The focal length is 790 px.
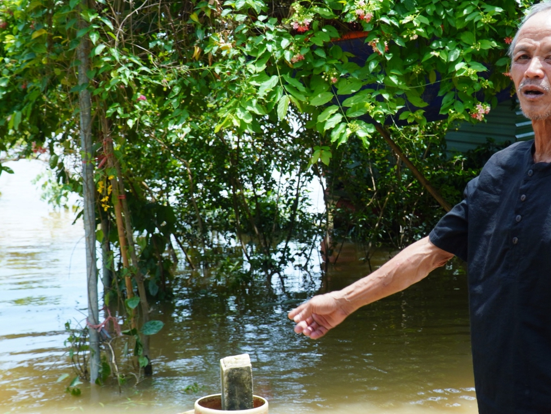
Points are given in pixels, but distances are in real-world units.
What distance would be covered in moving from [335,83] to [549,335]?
387 cm

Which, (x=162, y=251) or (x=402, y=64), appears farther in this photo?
(x=162, y=251)

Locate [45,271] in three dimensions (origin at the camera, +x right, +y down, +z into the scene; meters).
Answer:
(-3.24, 0.91, 11.71)

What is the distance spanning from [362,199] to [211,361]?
3.58 meters

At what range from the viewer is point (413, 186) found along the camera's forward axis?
9.77 m

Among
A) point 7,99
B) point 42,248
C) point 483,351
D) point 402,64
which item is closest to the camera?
point 483,351

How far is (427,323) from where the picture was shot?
8103 millimetres

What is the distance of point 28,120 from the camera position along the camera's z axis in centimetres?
727

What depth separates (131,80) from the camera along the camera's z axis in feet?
18.5

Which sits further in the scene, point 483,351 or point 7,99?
point 7,99

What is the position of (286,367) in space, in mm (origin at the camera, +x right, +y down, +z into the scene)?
(104, 1376, 6827)

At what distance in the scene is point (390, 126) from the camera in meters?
8.39

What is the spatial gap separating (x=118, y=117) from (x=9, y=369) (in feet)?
8.35

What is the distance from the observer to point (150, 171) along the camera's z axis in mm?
7833

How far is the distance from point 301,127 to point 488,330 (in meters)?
7.05

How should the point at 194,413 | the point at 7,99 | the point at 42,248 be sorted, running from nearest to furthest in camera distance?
the point at 194,413 < the point at 7,99 < the point at 42,248

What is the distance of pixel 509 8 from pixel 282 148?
13.8 ft

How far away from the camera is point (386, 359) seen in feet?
22.7

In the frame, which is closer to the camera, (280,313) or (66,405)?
(66,405)

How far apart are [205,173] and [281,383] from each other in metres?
3.54

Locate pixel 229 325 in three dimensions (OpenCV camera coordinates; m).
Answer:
(-0.46, 1.22, 8.30)

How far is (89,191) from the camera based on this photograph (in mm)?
6107

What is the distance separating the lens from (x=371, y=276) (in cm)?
238
